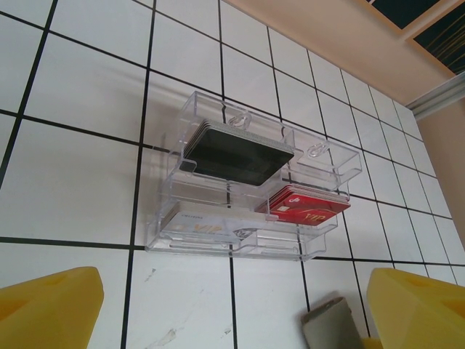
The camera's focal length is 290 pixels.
The pale card located at (200, 222) is located 146 mm from the end effector's fingertips.
The holder located at (330, 323) is located 273 mm from the end effector's fingertips.
